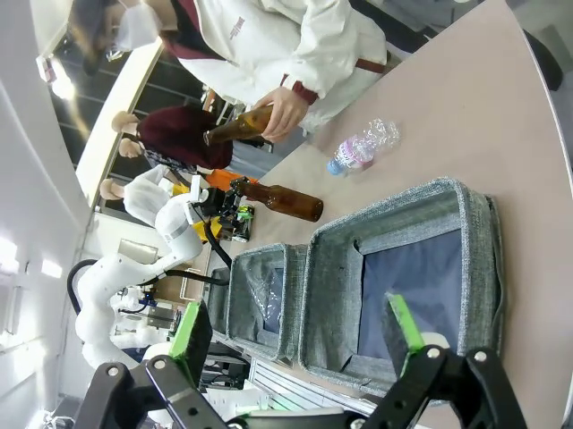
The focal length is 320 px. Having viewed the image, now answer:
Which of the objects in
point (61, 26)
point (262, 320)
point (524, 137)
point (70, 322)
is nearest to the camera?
point (524, 137)

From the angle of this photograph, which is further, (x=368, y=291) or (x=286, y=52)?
(x=286, y=52)

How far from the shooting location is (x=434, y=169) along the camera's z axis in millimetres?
425

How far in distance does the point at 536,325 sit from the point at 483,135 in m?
0.242

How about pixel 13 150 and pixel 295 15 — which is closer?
pixel 295 15

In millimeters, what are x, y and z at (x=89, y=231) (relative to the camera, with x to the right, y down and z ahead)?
(-3746, 219, 5371)

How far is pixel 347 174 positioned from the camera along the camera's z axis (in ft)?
2.090

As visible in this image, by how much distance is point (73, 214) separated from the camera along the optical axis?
4297 mm

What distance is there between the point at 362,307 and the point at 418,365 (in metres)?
0.413

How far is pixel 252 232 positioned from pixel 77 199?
457.3 centimetres

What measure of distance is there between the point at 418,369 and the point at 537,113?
35.3 cm

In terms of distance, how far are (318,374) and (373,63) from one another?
67.2 centimetres

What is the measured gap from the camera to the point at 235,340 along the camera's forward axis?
751mm

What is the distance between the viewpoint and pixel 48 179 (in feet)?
9.702

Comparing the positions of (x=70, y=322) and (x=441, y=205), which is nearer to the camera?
(x=441, y=205)

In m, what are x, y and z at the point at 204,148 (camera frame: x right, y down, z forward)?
(-0.606, -0.525, 2.296)

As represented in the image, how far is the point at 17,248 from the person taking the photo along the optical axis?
95.53 inches

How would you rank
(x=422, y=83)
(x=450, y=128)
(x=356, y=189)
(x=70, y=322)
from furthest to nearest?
1. (x=70, y=322)
2. (x=356, y=189)
3. (x=422, y=83)
4. (x=450, y=128)

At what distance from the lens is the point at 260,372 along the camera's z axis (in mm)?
1062

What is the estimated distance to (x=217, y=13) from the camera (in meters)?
0.635

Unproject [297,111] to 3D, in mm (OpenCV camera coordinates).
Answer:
(22, -228, 652)

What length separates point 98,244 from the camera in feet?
17.684

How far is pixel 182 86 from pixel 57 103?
218.2 cm
